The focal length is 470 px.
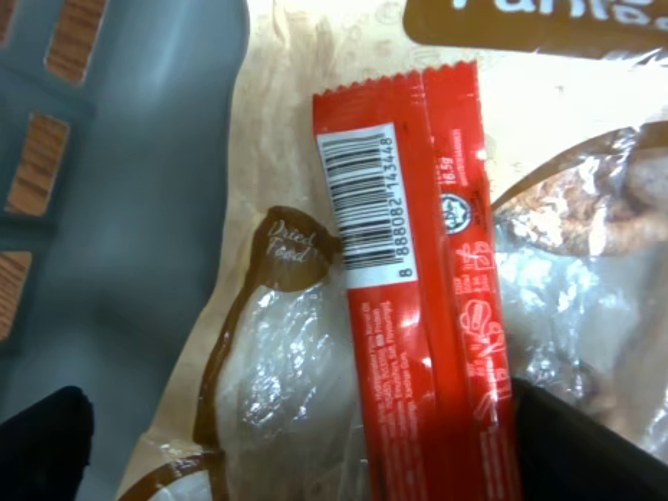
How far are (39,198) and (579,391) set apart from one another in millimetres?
137

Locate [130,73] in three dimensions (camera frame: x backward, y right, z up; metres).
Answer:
(-0.123, -0.056, 0.048)

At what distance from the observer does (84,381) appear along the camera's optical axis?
0.125 m

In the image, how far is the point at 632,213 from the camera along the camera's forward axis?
96 millimetres

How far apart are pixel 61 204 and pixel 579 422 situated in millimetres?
132

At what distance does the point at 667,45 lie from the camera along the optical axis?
3.64 inches

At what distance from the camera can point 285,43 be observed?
4.24 inches

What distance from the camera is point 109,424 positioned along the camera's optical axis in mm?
123

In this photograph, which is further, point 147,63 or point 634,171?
point 147,63

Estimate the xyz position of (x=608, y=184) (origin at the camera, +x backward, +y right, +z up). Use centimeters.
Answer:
(-9.5, 5.3, 1.3)

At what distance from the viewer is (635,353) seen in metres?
0.097

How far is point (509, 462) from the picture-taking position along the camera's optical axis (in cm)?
8.5

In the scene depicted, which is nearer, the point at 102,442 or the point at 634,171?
the point at 634,171

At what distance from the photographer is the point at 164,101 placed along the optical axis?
12.2 cm

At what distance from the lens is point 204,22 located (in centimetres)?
12.1

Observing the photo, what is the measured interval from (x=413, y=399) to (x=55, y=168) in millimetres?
109

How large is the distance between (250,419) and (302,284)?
0.032 m

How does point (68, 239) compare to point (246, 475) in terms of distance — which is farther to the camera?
point (68, 239)

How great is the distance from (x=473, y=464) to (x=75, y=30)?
0.135 meters

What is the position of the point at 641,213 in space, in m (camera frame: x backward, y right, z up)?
(-0.095, 0.060, 0.007)
